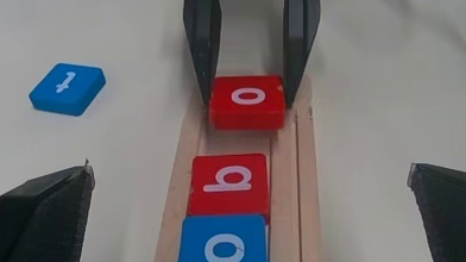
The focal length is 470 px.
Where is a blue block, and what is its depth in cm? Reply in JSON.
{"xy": [224, 249], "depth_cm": 14.5}
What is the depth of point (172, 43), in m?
0.272
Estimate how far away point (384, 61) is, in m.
0.240
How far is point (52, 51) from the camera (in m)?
0.280
